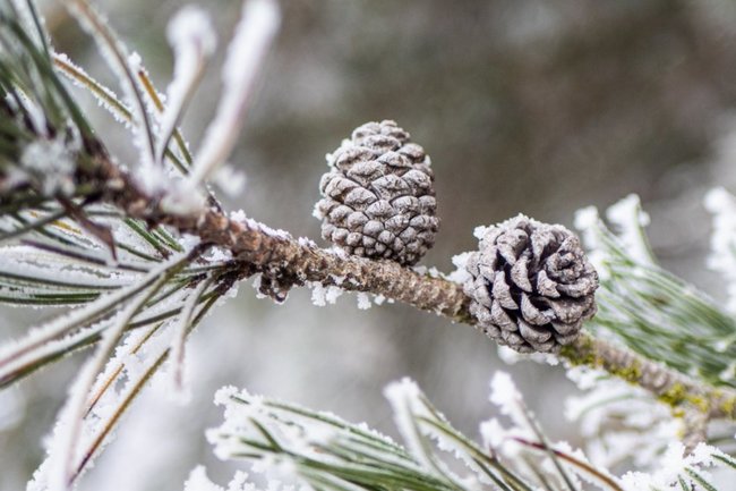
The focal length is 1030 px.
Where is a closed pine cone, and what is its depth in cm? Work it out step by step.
Pixel: (379, 195)
Opposite edges: (367, 123), (390, 259)
Apparent span = √((390 - 367)² + (259 - 123)²) = 138 px
True span ≈ 4.0 cm
Depth = focal length × true span / apparent span = 1030 × 4.0 / 138 = 29.9 cm
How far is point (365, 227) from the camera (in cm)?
29.5
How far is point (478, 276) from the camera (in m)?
0.300
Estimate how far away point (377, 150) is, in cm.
30.4
